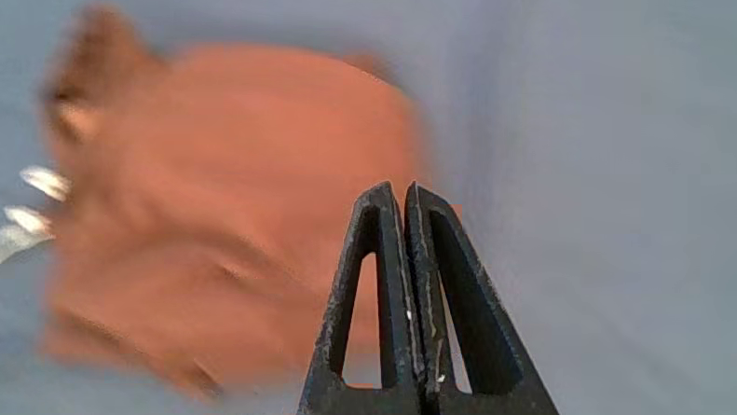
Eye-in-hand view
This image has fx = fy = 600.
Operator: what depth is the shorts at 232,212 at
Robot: 37.9 cm.
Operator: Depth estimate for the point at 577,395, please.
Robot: 39.0 cm.
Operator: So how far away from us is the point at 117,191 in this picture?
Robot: 37.8 cm.
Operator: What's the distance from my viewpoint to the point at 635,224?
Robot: 40.8 cm.
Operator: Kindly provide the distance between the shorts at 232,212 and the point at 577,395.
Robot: 25.1 cm.
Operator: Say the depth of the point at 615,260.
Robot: 40.5 cm.
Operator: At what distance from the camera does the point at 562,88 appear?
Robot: 43.4 cm.
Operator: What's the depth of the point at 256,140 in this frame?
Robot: 39.9 cm.
